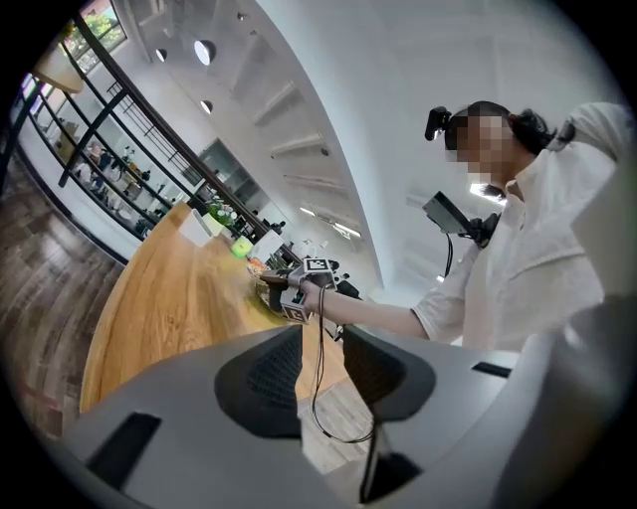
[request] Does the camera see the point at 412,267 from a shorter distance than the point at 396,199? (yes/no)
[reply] no
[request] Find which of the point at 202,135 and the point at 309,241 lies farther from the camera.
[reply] point at 202,135
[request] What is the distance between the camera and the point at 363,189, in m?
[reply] 1.99
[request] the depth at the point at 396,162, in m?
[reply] 2.16
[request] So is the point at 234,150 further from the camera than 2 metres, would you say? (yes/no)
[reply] yes
